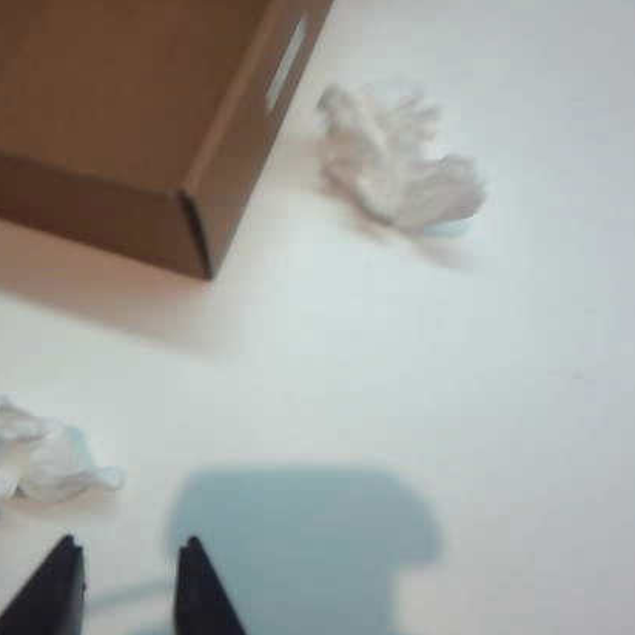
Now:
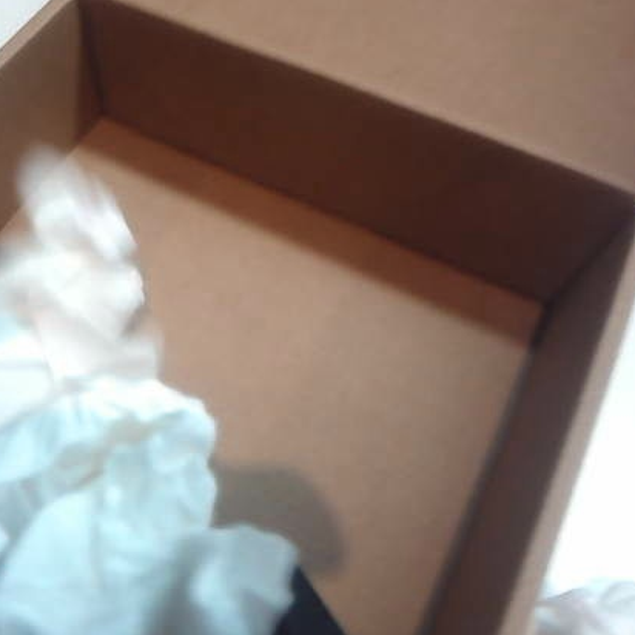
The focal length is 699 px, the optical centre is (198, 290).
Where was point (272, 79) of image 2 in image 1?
out of view
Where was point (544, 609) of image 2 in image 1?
[324, 116]
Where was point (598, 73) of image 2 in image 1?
out of view
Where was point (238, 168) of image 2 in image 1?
out of view
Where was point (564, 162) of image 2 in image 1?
out of view
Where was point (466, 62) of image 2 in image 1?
out of view
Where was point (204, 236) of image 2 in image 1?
out of view
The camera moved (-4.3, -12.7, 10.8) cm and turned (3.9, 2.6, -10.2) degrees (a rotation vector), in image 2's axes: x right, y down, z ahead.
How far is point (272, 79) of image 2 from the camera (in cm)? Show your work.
Same point in image 1: out of view, so can't triangulate
Depth by eye ~ 23.4 cm
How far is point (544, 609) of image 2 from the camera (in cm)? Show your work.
Same point in image 1: (324, 116)
Lens distortion: small
Corrected for the turn = (324, 116) rotated by (-3.9, -2.6, 10.2) degrees = (314, 188)
Parallax in y = 188 - 609 = -421 px
Pixels from centre = 188 - 290 = -102 px
Depth = (focal length * move down - pixels from centre * move ahead) / parallax = (699 * (-12.7) - (-102) * 10.8) / (-421) = (-8877.3 - (-1101.6)) / (-421) = -7775.7 / (-421) = 18.5 cm
